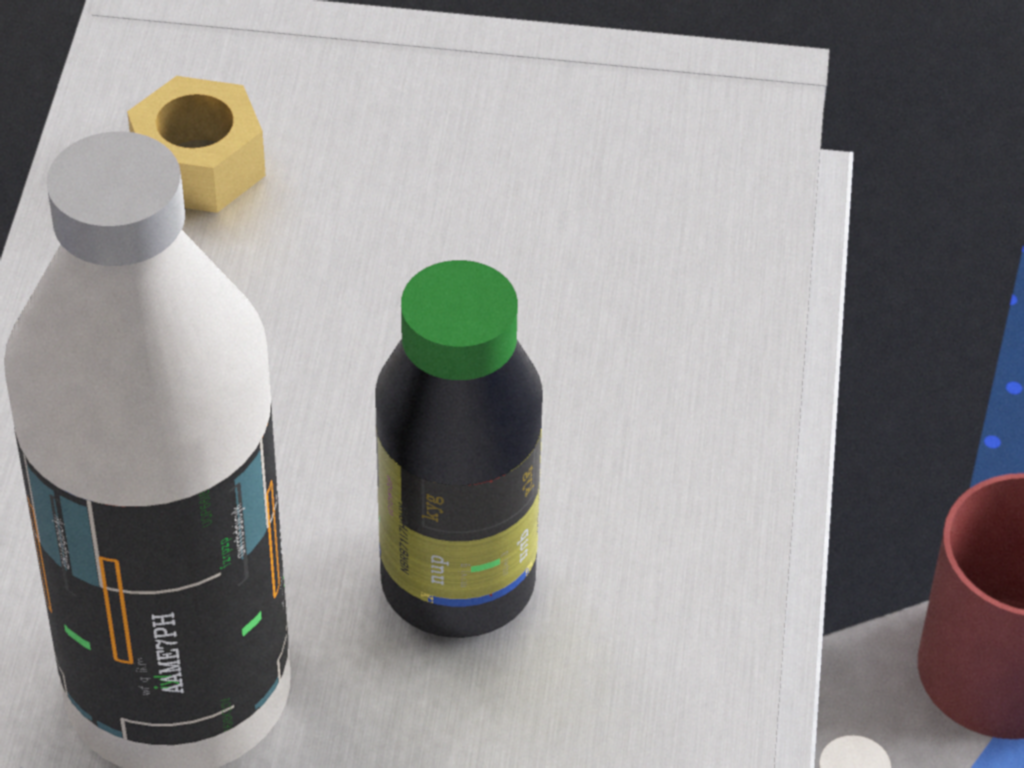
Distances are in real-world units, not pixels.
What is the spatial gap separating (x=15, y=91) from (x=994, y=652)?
1.884 ft

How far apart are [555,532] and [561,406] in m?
0.048

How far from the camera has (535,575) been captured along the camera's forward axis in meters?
0.811

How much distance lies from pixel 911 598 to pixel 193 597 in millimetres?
1531

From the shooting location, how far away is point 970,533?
58.45 inches

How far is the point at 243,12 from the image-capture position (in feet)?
3.178

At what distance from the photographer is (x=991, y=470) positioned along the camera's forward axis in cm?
270.6

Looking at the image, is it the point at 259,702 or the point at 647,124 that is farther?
the point at 647,124

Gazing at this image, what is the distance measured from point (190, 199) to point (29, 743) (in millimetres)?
205

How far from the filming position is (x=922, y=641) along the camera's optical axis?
4.918 ft

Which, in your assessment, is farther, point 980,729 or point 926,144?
point 926,144

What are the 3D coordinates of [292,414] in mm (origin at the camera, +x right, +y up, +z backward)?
(-66, -9, -853)

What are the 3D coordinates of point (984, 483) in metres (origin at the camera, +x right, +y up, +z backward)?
(0.242, -0.051, -1.458)

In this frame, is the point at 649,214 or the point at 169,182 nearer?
the point at 169,182

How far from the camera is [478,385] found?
0.732m

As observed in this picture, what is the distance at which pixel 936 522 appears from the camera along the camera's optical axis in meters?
2.123

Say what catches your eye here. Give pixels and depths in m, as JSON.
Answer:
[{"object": "bottle", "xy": [458, 455], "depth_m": 0.740}]

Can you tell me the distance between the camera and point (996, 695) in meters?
1.459
